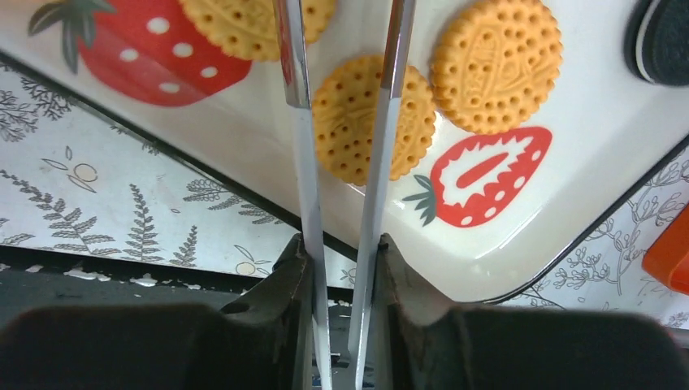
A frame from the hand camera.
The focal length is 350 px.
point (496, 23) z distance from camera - 11.9 cm
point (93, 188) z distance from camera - 13.2 cm
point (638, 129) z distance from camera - 16.3 cm
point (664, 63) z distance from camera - 13.8 cm
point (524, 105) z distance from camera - 13.4 cm
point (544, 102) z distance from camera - 14.7 cm
